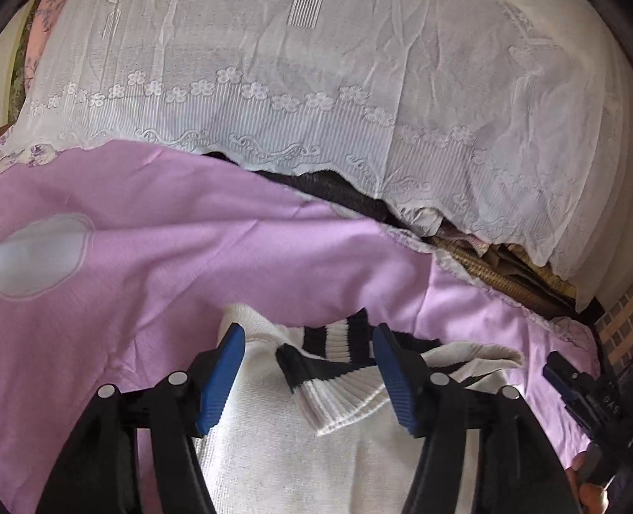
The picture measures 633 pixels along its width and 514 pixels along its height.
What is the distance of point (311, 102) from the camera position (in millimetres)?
404

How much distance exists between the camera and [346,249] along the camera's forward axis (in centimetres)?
35.1

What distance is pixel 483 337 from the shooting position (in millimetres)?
308

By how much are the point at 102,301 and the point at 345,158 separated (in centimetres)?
44.3

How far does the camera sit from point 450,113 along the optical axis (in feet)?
1.230

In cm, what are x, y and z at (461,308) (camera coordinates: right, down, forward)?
(21.3, 7.3, 32.9)

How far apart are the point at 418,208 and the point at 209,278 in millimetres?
425

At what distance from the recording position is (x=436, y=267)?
37.2cm

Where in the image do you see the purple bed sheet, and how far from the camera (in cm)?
(164,241), 21.4 cm

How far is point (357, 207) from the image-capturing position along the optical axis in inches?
20.07

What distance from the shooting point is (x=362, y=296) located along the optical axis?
29.6cm

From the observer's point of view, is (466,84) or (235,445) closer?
(235,445)

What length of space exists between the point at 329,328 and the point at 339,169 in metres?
0.334

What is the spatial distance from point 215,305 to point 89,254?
0.455ft

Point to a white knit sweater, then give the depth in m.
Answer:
(293, 471), 0.121 m

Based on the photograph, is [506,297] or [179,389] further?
[506,297]

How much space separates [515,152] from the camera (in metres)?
0.366

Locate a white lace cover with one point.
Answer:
(310, 73)

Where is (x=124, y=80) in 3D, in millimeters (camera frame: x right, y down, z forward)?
(-401, -381, 331)

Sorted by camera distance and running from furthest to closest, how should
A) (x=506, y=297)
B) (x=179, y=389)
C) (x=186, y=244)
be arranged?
(x=506, y=297) → (x=186, y=244) → (x=179, y=389)
